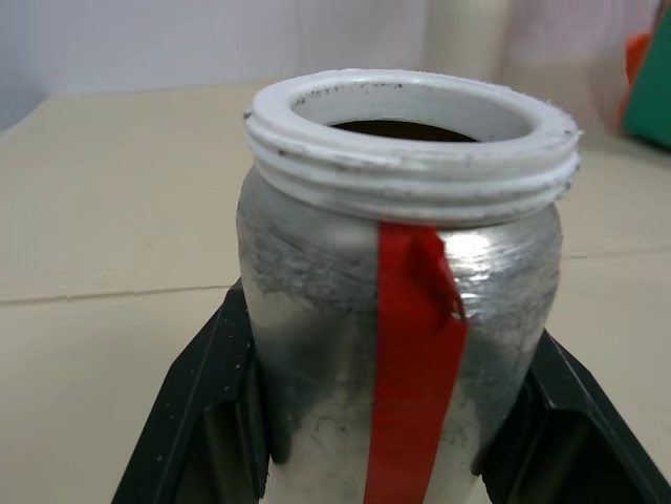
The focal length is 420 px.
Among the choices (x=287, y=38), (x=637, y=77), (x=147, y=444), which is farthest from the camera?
(x=287, y=38)

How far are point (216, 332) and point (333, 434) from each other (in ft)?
0.081

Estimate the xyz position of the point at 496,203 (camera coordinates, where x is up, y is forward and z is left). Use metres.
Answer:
(0.006, 0.051, -0.020)

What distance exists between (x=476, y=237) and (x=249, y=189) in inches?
1.24

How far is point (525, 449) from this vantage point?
0.060 metres

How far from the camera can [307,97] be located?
6.1cm

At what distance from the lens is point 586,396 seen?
0.197 feet

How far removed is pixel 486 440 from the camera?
0.204ft

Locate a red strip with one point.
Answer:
(411, 347)

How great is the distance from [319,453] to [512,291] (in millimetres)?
37

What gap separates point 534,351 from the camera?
61 millimetres

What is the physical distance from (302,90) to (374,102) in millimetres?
12

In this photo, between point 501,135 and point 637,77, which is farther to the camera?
point 637,77

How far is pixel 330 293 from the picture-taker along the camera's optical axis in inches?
2.06

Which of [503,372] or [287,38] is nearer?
[503,372]

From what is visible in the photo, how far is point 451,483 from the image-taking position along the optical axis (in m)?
0.065

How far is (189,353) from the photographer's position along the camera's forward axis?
65 millimetres

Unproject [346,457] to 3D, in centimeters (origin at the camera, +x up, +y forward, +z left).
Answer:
(-3.0, 6.1, -0.2)
